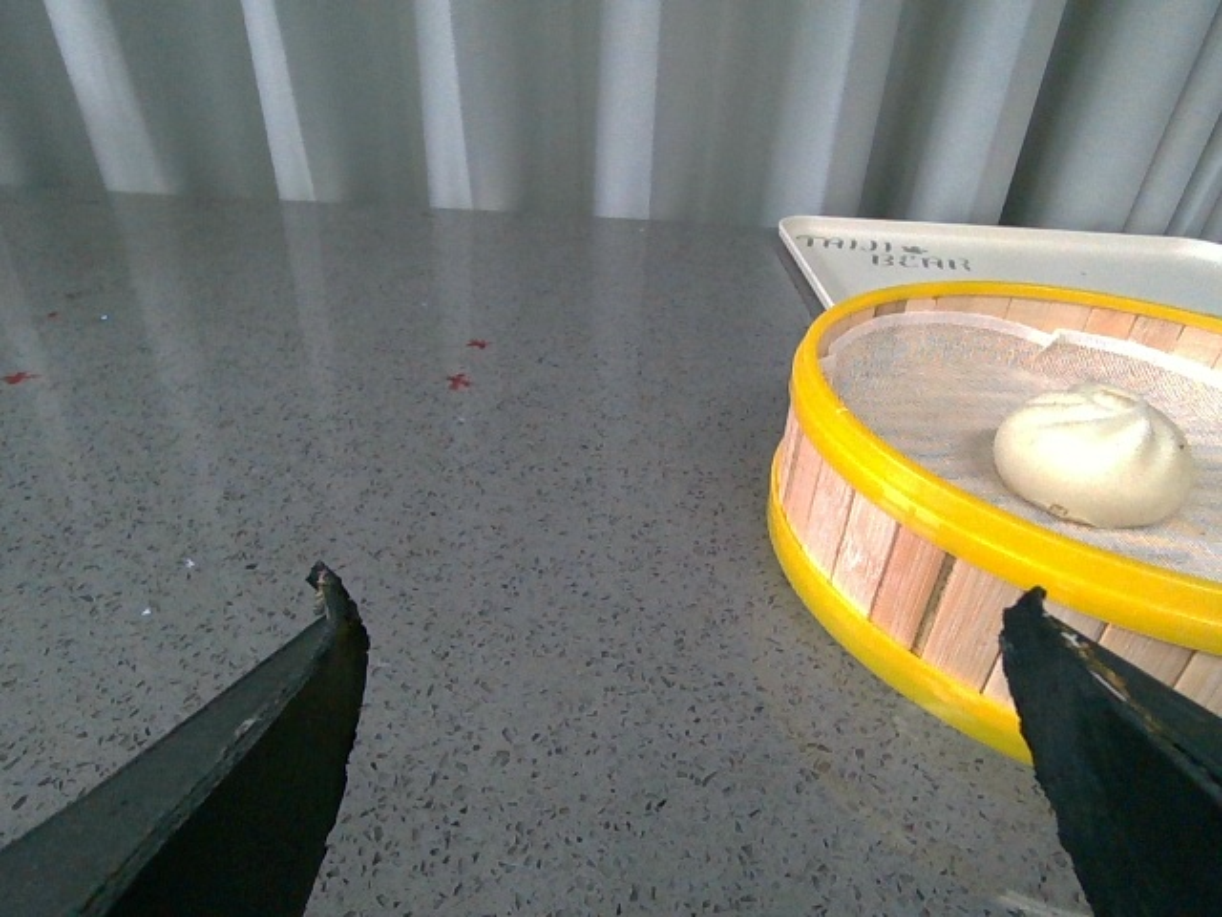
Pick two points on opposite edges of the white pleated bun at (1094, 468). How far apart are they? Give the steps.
Real span ≈ 5.0 cm
Edges: (1094, 384), (1094, 524)
Span in the image = 524 - 384 = 140 px
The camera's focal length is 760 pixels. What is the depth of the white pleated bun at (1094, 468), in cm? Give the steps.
Depth = focal length · real span / span in the image = 760 · 5.0 / 140 = 27.1 cm
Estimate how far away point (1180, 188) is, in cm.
65.7
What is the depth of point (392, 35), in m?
0.617
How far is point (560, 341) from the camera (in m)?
0.440
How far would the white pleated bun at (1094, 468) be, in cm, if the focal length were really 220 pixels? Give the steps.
Depth = focal length · real span / span in the image = 220 · 5.0 / 140 = 7.9 cm
